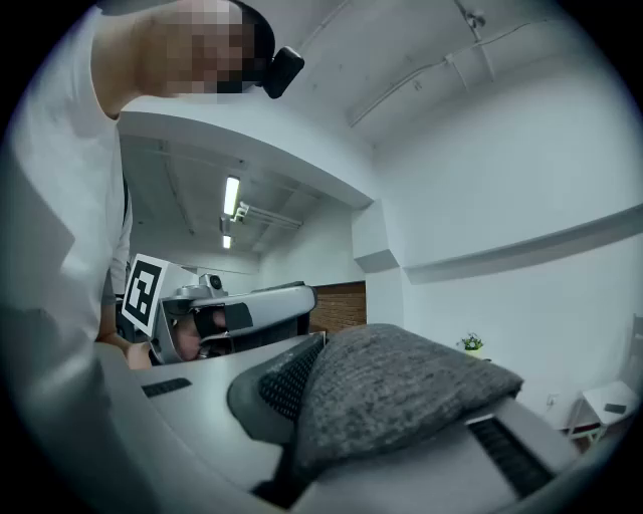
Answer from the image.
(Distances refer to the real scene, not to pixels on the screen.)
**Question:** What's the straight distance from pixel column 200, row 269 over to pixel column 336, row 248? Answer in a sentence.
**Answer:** As the crow flies, pixel column 200, row 269 to pixel column 336, row 248 is 19.0 feet.

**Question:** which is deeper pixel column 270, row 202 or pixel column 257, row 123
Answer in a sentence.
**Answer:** Of pixel column 270, row 202 and pixel column 257, row 123, the one with the larger depth is pixel column 270, row 202.

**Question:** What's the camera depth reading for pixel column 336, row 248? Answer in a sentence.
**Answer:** Pixel column 336, row 248 lies at roughly 7.3 feet from the camera.

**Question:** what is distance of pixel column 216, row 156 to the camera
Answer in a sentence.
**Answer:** The estimated depth of pixel column 216, row 156 from the camera is 6.6 feet.

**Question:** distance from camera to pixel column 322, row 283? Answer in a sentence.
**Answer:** Pixel column 322, row 283 has a depth from the camera of 7.8 feet.

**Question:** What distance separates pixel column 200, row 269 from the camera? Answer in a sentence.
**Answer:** Looking through the camera, pixel column 200, row 269 is about 16.6 feet away.

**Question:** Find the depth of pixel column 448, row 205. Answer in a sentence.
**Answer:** The image puts pixel column 448, row 205 at a depth of 3.2 feet.

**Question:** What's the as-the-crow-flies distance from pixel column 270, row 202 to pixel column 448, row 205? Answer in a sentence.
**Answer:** The vector from pixel column 270, row 202 to pixel column 448, row 205 has a length of 11.0 feet.

